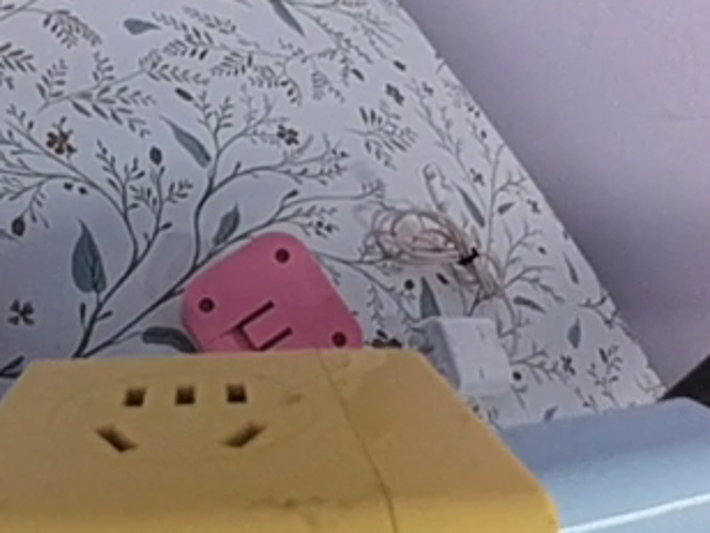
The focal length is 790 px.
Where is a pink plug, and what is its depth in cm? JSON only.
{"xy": [263, 298], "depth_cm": 30.6}
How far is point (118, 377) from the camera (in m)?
0.099
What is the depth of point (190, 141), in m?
0.367
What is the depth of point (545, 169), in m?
0.609
